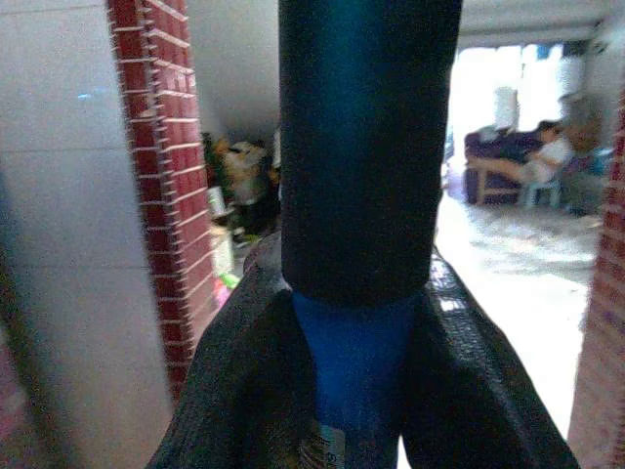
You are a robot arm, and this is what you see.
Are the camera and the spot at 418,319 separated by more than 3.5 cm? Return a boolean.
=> true
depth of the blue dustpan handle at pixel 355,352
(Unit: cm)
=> about 6.2 cm
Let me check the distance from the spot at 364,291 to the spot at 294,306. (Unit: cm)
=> about 1.2 cm
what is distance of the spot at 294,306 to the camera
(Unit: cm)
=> about 6.4 cm
